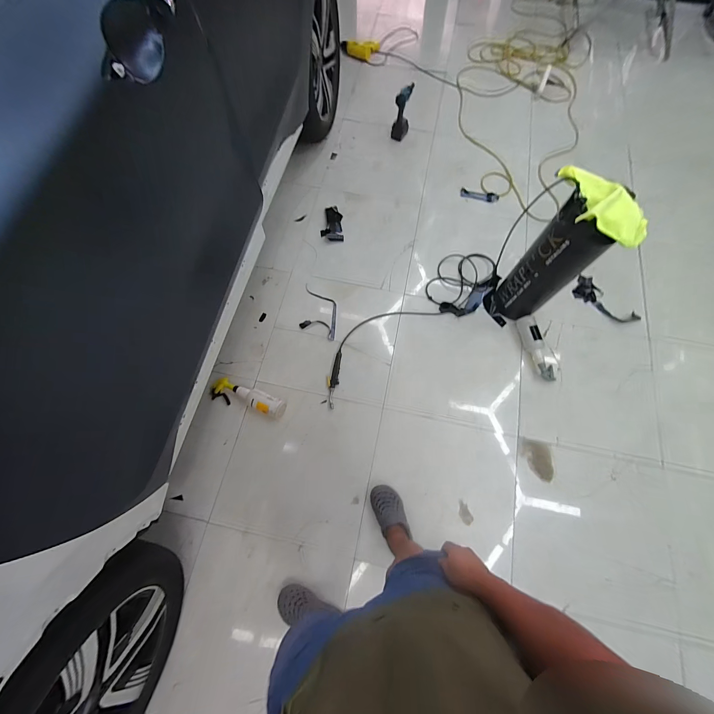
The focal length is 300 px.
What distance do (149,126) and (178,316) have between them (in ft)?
1.477

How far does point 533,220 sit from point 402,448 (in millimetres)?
1449

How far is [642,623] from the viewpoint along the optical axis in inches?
42.34

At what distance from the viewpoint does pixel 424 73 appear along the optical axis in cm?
210.8

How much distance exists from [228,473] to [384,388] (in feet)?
2.523

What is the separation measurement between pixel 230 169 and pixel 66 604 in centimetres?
111.0

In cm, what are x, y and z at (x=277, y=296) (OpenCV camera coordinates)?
(-40.0, -30.5, 152.5)

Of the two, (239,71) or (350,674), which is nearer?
(350,674)

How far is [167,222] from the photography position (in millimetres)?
761

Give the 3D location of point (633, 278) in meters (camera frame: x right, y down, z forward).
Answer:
(1.435, -0.407, 1.570)

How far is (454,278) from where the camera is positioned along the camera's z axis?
156.7 centimetres

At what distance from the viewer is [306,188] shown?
1.734 m

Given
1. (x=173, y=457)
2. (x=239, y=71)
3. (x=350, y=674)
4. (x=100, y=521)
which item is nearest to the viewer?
(x=350, y=674)

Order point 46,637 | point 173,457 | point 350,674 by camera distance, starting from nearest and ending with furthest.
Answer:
1. point 350,674
2. point 46,637
3. point 173,457

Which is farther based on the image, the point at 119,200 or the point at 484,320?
the point at 484,320

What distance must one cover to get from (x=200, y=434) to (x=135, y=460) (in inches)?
20.98

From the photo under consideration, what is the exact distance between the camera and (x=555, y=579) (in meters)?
1.145

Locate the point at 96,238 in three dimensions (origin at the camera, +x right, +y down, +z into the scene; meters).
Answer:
(-0.531, -0.241, 0.615)

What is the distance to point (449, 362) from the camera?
1.471 m

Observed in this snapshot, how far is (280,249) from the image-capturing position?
62.98 inches

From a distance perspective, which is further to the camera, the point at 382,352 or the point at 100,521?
the point at 382,352

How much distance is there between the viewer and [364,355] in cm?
144.1

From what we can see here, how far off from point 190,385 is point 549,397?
1.473m
